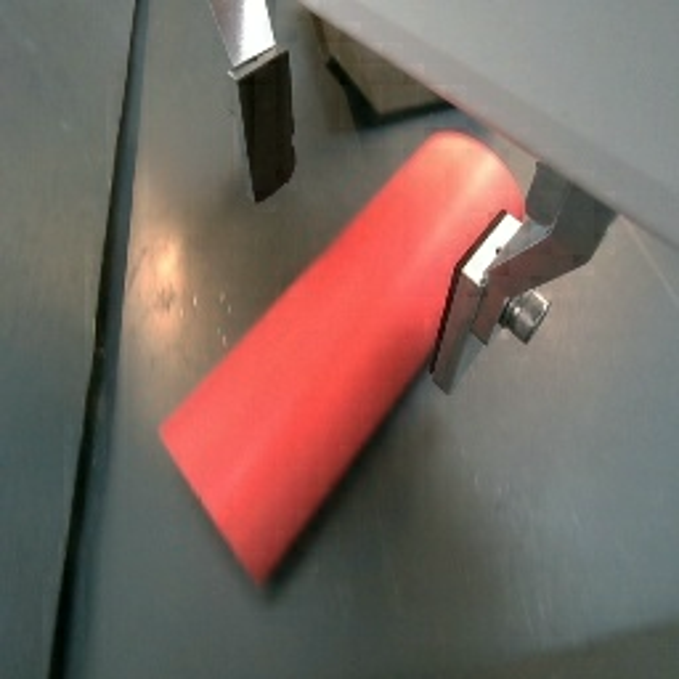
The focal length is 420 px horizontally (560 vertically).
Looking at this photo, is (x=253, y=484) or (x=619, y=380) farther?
(x=619, y=380)

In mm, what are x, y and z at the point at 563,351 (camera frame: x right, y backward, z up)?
(96, -170, -4)

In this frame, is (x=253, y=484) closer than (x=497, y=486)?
Yes

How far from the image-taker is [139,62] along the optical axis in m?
0.291

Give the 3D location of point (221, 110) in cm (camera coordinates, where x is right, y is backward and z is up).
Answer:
(-7.0, -25.9, 10.8)

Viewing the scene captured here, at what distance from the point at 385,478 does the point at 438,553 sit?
2.6 cm

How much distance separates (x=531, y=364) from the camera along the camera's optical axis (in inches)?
6.65

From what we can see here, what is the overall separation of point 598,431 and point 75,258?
0.227 m

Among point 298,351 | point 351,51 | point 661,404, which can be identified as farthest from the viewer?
point 351,51

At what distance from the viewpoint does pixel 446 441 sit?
0.518ft

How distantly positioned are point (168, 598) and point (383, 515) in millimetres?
77

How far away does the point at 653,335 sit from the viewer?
17.0cm

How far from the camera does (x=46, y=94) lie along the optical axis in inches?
8.51

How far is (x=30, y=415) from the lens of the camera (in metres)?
0.150

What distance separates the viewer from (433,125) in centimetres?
23.8

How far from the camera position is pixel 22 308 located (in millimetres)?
163

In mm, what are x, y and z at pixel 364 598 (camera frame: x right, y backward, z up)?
(11, -137, -65)

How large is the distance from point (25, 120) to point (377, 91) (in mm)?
185

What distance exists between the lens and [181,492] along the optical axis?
157 millimetres

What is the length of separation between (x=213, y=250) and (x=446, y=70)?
160mm

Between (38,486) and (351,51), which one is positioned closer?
(38,486)

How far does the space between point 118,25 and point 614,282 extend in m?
0.328

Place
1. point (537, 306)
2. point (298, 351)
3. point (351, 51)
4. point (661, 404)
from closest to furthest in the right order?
1. point (537, 306)
2. point (298, 351)
3. point (661, 404)
4. point (351, 51)
